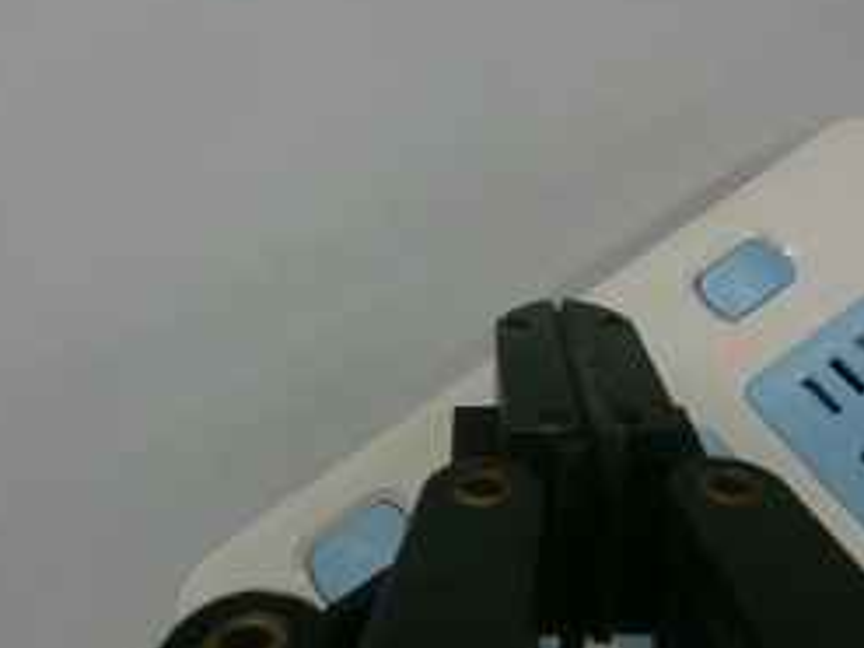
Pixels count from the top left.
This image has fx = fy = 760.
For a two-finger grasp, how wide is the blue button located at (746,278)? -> Something like 11 mm.
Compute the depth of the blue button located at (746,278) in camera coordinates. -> Its depth is about 144 mm.
